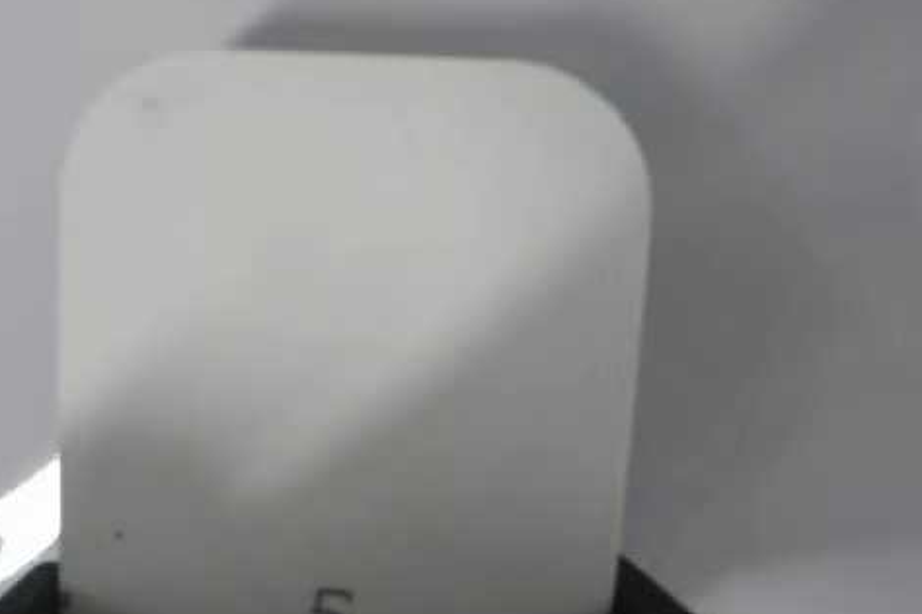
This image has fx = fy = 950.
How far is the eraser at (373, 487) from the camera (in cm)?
10.0
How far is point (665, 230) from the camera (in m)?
0.139
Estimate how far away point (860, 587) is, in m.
0.150
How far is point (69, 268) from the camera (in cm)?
9.8
